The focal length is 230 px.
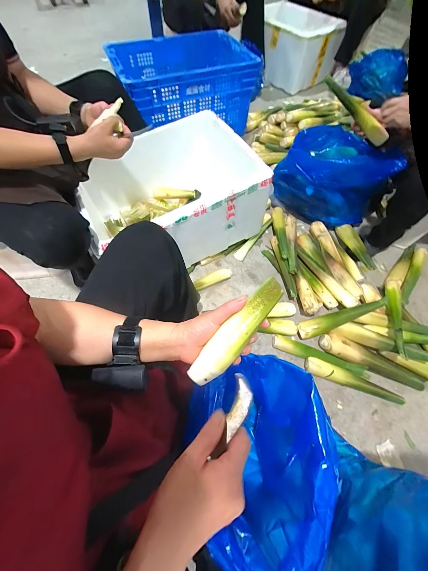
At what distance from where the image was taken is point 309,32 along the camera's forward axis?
58.60 inches

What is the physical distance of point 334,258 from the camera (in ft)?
3.122

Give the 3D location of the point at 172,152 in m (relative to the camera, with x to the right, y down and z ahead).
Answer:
(-0.165, -0.532, 0.917)

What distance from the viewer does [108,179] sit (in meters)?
0.871

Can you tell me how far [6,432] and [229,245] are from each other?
85.6 cm

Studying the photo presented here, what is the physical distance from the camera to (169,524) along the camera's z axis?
19.3 centimetres

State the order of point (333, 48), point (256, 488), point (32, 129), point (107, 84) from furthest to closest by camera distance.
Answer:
point (333, 48) > point (107, 84) > point (256, 488) > point (32, 129)

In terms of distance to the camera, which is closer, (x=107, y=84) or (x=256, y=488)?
(x=256, y=488)

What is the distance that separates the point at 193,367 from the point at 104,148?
0.556 metres

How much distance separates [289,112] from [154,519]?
1.547 meters

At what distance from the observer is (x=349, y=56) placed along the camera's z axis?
1.547 meters

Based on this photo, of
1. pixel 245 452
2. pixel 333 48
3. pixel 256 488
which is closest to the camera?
pixel 245 452

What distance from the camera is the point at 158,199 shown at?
101.9 cm

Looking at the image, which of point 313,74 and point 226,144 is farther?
point 313,74

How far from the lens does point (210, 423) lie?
0.253 meters

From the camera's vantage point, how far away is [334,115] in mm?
1258

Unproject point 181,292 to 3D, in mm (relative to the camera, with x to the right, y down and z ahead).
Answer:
(-70, 14, 488)

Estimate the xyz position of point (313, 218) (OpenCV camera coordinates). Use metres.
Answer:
(0.455, -0.304, 1.043)

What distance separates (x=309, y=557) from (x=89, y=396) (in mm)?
412

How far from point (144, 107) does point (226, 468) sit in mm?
1191

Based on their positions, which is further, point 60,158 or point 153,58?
point 153,58

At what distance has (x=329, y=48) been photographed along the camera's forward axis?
1476mm

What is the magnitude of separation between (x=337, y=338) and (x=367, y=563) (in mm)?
525
